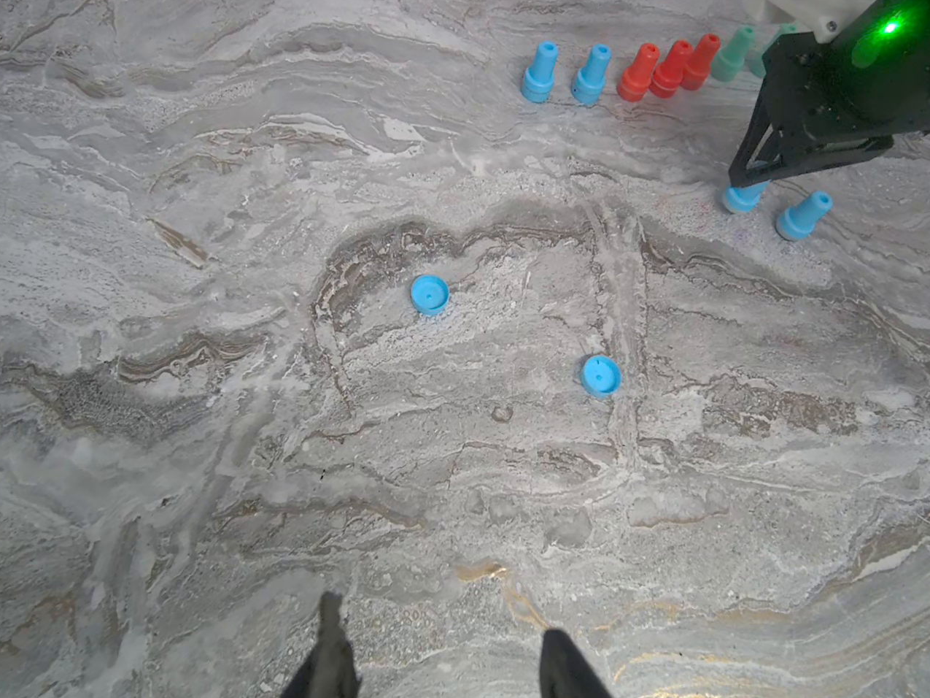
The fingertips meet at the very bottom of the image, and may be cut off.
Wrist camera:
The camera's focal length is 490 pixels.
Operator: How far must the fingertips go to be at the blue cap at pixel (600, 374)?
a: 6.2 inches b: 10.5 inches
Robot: b
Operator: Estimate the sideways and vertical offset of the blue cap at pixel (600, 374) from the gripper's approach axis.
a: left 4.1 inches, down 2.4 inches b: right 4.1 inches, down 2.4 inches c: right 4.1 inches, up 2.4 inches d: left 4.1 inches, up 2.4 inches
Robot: b
